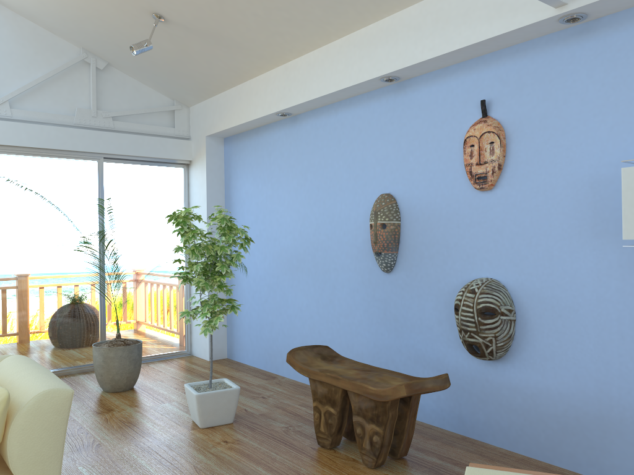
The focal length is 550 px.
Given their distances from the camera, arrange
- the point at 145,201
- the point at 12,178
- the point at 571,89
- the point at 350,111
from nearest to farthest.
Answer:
the point at 571,89 → the point at 350,111 → the point at 12,178 → the point at 145,201

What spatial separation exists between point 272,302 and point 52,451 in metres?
2.92

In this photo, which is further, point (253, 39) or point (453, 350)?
point (253, 39)

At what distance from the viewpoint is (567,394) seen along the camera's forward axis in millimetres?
2741

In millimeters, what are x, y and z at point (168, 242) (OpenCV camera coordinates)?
(-1508, 47, 5561)

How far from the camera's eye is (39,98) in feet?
15.8

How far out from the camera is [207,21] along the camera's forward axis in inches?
158

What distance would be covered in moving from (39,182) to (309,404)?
303 centimetres

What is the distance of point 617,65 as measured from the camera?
254cm

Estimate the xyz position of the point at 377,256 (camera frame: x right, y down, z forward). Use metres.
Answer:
(0.40, 0.13, 3.67)

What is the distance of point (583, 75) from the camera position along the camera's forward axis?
2662 mm

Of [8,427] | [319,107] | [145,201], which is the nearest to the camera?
[8,427]

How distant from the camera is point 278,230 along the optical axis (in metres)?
4.74

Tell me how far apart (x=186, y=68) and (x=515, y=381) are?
3.68 metres

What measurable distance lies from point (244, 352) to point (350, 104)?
2.57 meters

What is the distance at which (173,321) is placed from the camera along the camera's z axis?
5586 mm

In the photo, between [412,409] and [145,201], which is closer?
[412,409]

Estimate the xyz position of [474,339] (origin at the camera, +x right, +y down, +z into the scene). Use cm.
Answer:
(86, 55, 298)

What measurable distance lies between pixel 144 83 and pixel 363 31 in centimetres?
269

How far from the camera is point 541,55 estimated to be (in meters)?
2.83

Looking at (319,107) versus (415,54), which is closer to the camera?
(415,54)

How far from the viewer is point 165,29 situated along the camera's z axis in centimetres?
429

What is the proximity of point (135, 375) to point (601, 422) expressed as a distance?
3291 millimetres
